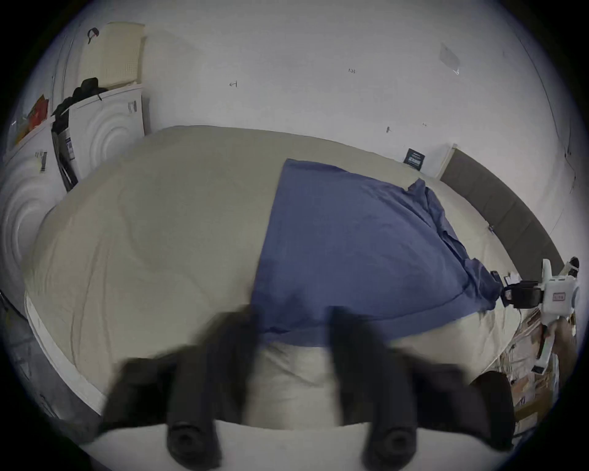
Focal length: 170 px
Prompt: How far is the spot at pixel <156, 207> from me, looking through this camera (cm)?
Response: 26.3 cm

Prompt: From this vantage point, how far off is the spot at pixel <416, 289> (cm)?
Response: 24.2 cm

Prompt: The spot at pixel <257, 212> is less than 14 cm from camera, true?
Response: No

